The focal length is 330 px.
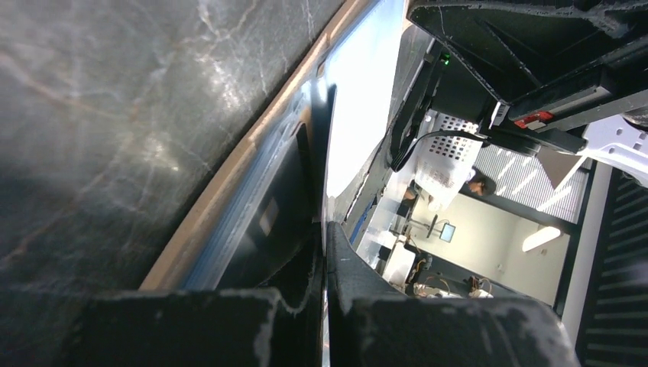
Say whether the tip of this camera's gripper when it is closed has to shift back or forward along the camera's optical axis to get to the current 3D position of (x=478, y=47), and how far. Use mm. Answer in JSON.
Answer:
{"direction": "forward", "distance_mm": 32}

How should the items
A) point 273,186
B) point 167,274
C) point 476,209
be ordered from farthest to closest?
point 476,209 > point 273,186 > point 167,274

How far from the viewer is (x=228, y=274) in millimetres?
87

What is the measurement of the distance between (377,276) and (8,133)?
0.073 meters

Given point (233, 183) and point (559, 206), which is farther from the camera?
point (559, 206)

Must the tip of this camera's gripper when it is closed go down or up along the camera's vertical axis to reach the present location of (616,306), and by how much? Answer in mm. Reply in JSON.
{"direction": "down", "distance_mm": 1141}

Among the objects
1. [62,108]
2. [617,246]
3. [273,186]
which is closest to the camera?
[62,108]

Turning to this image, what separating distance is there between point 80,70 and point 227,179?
0.039 meters

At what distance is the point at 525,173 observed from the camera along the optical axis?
432.6 centimetres

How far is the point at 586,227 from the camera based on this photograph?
3815 mm

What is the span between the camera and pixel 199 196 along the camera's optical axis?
0.076 m

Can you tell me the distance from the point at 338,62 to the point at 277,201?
50 mm

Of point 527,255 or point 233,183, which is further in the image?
point 527,255

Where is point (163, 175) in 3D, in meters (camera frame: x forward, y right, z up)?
(0.064, -0.032, 0.002)

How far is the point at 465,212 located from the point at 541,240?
909 mm

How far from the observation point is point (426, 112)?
1.177 ft

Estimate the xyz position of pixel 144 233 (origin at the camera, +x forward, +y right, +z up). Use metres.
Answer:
(0.065, -0.036, -0.010)

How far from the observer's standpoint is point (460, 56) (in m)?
0.186

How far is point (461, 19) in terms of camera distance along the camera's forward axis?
170 millimetres

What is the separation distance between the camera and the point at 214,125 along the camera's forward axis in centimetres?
7.2

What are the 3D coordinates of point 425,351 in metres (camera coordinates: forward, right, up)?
(0.030, 0.009, -0.015)

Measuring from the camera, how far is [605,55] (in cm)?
14.2

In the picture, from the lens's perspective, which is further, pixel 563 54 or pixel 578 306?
pixel 578 306

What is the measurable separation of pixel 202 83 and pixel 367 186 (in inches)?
8.81

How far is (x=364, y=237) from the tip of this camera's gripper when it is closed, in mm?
233

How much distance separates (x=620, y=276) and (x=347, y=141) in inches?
169.69

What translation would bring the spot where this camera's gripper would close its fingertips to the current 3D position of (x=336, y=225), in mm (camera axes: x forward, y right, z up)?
(-19, 5, 3)
